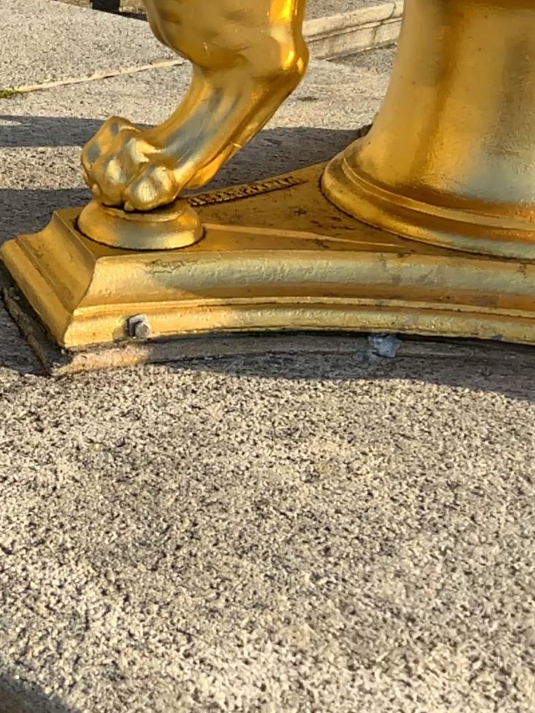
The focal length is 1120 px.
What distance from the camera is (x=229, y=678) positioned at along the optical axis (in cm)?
59

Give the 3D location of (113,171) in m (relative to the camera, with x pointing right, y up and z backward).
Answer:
(-0.13, 0.15, -0.92)

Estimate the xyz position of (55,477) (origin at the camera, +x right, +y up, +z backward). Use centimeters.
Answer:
(-14, -8, -74)

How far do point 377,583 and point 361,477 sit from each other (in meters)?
0.11

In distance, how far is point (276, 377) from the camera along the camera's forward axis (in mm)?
888

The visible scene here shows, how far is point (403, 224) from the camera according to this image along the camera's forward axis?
1.01 metres

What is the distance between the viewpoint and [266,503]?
0.73 metres

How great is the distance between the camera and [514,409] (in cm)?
88

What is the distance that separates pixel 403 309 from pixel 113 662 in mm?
460

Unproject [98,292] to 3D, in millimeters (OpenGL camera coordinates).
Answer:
(-135, 50, -888)

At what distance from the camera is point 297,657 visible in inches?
23.9

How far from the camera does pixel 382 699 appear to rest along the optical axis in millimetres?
584

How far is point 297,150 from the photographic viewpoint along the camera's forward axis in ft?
4.90

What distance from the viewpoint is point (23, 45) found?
71.0 inches
